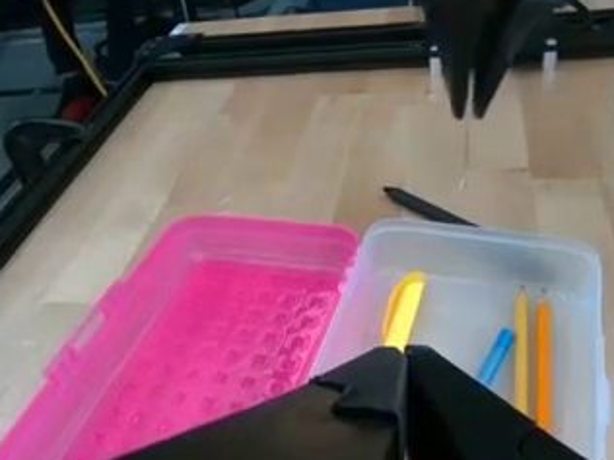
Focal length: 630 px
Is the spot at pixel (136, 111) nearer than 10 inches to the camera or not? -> No.
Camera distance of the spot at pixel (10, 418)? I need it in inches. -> 14.0 inches.
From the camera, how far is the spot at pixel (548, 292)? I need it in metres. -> 0.360 metres.
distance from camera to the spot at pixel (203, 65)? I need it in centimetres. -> 69.0 centimetres.
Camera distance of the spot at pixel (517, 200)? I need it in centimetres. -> 44.1 centimetres.
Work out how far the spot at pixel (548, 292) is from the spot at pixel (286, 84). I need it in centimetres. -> 38.1 centimetres.
